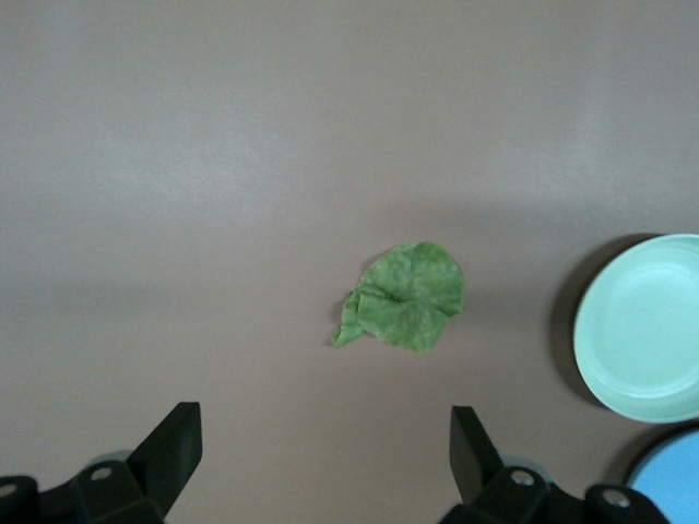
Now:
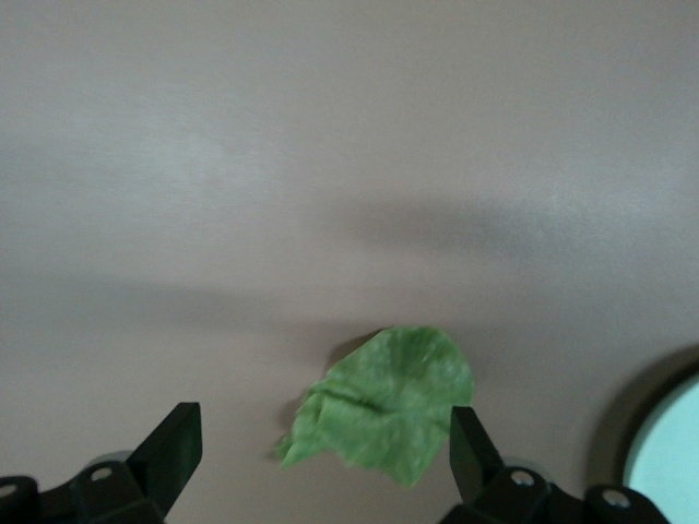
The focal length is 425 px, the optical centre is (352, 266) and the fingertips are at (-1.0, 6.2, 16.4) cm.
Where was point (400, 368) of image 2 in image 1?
[409, 270]
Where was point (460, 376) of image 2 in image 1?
[451, 272]
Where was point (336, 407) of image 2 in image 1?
[369, 300]
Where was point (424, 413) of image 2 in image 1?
[429, 300]
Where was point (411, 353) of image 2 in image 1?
[415, 259]
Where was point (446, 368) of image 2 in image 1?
[440, 267]
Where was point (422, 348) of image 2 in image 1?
[423, 256]
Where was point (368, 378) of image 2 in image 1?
[389, 279]
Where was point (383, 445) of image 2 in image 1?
[404, 325]
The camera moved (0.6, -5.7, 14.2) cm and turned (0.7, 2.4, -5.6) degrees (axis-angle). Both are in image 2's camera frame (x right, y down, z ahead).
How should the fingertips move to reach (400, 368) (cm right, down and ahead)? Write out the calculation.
Same point in image 1: (409, 270)
Lens distortion: small
With the camera's turn undone = (409, 270) rotated by (-0.7, -2.4, 5.6) degrees = (390, 280)
Parallax in y = 280 - 368 = -88 px
Pixels from centre = 280 - 266 = 14 px
Depth = (focal length * move down - pixels from centre * move ahead) / parallax = (425 * (-5.7) - 14 * 14.2) / (-88) = (-2422.5 - 198.8) / (-88) = -2621.3 / (-88) = 29.8 cm
Right of the camera = (x - centre x) * depth / focal length = (400 - 352) * 29.8 / 425 = 3.4 cm
Down from the camera = (y - centre y) * depth / focal length = (368 - 266) * 29.8 / 425 = 7.2 cm
Offset = (right, down, depth) - fingertips = (3.4, 7.2, 29.8) - (-1.0, 6.2, 16.4) = (4.4, 1.0, 13.4) cm
Is that point where the fingertips would close? no
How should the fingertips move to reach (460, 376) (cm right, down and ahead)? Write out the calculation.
Same point in image 1: (451, 272)
Lens distortion: small
With the camera's turn undone = (451, 272) rotated by (-0.7, -2.4, 5.6) degrees = (431, 286)
Parallax in y = 286 - 376 = -90 px
Pixels from centre = 286 - 266 = 20 px
Depth = (focal length * move down - pixels from centre * move ahead) / parallax = (425 * (-5.7) - 20 * 14.2) / (-90) = (-2422.5 - 284) / (-90) = -2706.5 / (-90) = 30.1 cm
Right of the camera = (x - centre x) * depth / focal length = (460 - 352) * 30.1 / 425 = 7.6 cm
Down from the camera = (y - centre y) * depth / focal length = (376 - 266) * 30.1 / 425 = 7.8 cm
Offset = (right, down, depth) - fingertips = (7.6, 7.8, 30.1) - (-1.0, 6.2, 16.4) = (8.6, 1.6, 13.7) cm
Is that point where the fingertips would close? no
